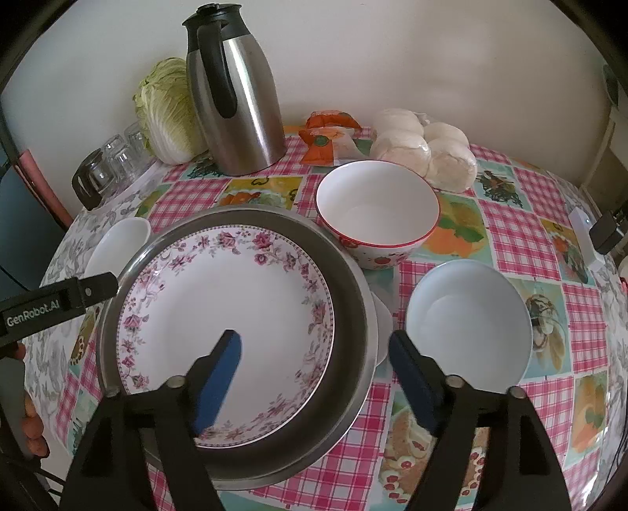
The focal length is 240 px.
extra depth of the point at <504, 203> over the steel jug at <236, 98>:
5.6 centimeters
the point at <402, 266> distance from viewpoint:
23.1 centimeters
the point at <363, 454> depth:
14.7 centimeters
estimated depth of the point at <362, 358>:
13.9 centimeters
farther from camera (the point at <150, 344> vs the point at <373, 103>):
The point at <373, 103>
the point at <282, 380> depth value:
15.6 centimeters
